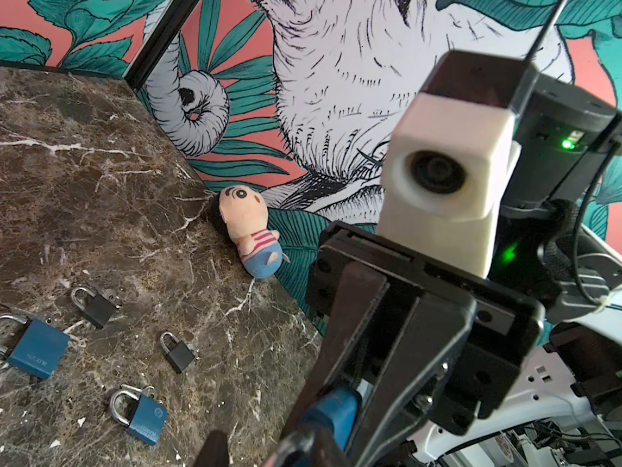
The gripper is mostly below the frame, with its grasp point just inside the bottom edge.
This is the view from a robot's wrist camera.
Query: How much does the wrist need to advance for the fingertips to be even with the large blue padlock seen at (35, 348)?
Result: About 20.6 centimetres
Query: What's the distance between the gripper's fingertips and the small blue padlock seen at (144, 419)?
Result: About 34.1 centimetres
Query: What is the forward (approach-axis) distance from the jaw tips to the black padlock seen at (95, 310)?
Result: About 28.0 centimetres
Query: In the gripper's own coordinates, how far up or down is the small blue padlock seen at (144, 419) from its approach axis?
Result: Down by 24.5 centimetres
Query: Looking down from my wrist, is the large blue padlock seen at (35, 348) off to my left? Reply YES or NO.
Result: YES
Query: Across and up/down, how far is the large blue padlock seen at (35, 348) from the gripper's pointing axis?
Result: Left by 21.3 centimetres, down by 15.5 centimetres
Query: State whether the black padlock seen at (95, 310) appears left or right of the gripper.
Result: Left
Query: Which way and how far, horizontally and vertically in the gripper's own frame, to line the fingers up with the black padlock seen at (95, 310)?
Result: Left by 18.8 centimetres, down by 16.9 centimetres
